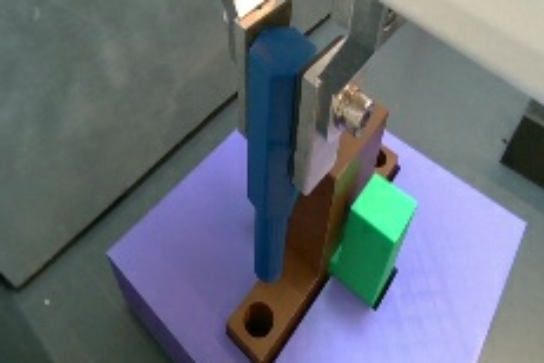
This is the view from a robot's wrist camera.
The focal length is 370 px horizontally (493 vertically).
The green block at (375, 227) narrower than 43mm? (yes/no) Yes.
Left or right: in which direction does the green block at (375, 227) need to move to be horizontally centred, with the camera kept still? left
